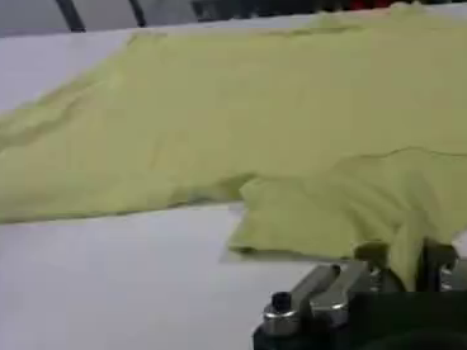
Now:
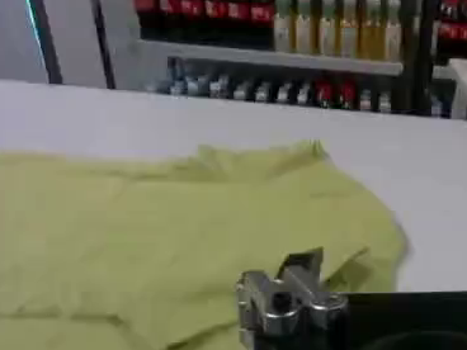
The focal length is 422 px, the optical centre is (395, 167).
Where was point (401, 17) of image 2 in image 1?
out of view
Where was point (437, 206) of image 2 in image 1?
out of view
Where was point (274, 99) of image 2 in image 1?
hidden
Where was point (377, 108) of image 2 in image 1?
hidden
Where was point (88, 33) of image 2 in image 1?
out of view
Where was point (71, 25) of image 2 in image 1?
out of view
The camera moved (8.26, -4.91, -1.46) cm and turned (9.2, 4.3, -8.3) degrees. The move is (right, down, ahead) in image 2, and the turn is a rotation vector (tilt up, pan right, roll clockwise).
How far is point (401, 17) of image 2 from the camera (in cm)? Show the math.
Same point in image 1: out of view, so can't triangulate
Depth ≈ 141.0 cm
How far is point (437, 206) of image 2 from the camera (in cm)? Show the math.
Same point in image 1: out of view, so can't triangulate
Depth ≈ 47.7 cm
